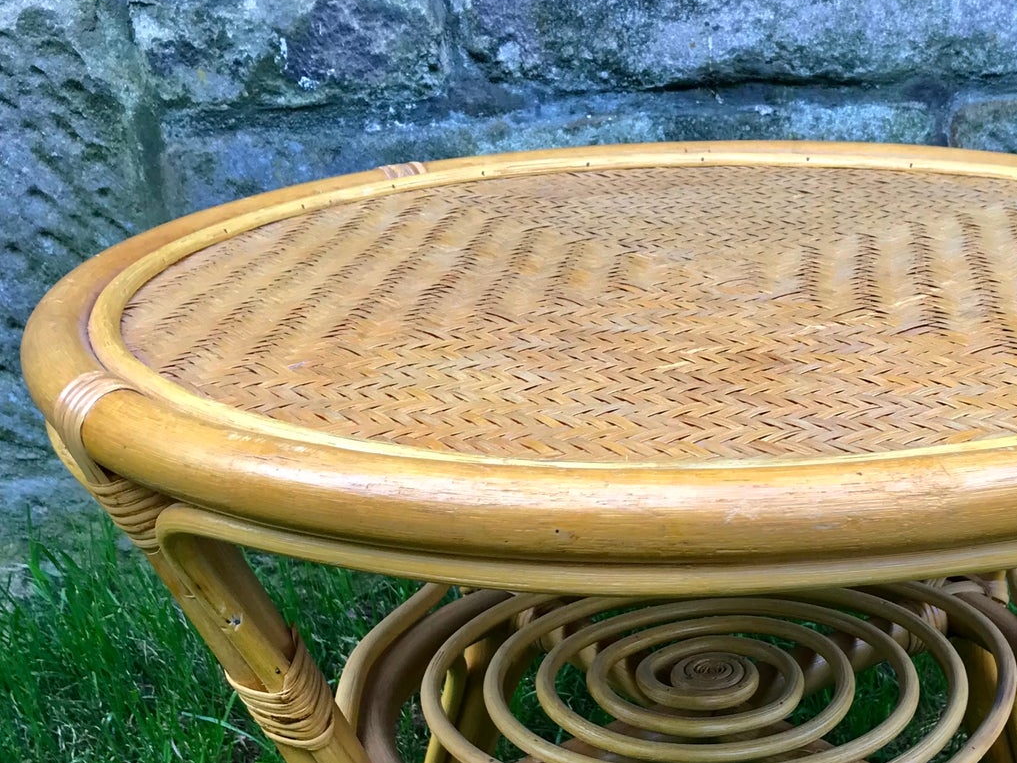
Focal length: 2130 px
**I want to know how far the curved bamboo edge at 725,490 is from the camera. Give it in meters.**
That's 0.846 m.

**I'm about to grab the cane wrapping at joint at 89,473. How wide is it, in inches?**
Best guess: 1.9 in.

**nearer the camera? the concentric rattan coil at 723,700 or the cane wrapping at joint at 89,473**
The cane wrapping at joint is nearer the lens.

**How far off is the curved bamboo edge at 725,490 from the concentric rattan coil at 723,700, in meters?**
Approximately 0.357 m.

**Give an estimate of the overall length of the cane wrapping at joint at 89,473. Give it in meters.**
0.084 m, roughly.

